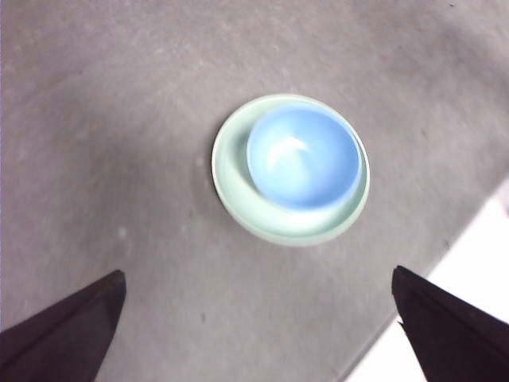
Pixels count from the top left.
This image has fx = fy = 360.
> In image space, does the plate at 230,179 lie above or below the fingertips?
Above.
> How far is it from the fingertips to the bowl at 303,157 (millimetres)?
358
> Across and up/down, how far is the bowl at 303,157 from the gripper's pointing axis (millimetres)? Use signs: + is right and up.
[55, -52]
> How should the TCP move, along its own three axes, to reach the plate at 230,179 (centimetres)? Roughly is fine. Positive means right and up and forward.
[-4, -7, 32]
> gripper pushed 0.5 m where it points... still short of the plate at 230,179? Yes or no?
No.
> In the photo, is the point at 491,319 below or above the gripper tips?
Below.
